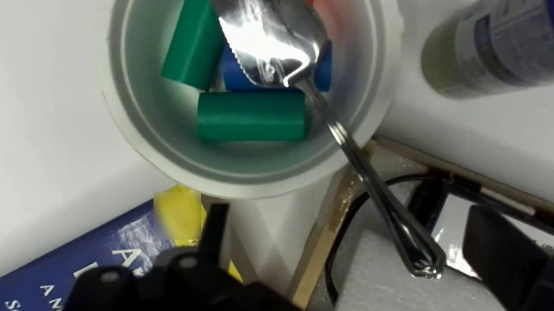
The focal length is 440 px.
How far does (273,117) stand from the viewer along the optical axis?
9.48 inches

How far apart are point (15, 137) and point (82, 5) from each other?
0.098 m

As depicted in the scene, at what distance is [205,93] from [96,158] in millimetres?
96

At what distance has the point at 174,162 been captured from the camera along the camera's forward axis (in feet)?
0.724

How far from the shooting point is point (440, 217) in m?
0.252

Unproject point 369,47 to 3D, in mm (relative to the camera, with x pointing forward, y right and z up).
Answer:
(232, 48, 56)

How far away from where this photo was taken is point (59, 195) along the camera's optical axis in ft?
0.943

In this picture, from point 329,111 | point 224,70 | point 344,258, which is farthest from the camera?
point 344,258

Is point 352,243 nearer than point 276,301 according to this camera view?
No

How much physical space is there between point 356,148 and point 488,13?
8.3cm

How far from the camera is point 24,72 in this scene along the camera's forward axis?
0.931 feet

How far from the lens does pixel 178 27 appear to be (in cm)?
24.7

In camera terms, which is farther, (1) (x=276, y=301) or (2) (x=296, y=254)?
(2) (x=296, y=254)

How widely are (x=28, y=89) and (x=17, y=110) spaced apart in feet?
0.053

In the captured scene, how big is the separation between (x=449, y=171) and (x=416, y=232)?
0.056 meters

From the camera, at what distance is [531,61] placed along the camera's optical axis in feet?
0.574

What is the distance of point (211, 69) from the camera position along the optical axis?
25.0 centimetres

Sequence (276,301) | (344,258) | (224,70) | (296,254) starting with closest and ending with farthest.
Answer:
(276,301), (224,70), (344,258), (296,254)

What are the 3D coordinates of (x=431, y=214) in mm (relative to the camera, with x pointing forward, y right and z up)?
(254, 88, -34)

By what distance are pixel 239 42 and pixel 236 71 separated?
19 mm

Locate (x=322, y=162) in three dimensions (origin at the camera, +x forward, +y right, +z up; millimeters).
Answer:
(221, 23, -4)

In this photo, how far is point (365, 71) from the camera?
235 mm

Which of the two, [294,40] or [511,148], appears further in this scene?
[511,148]
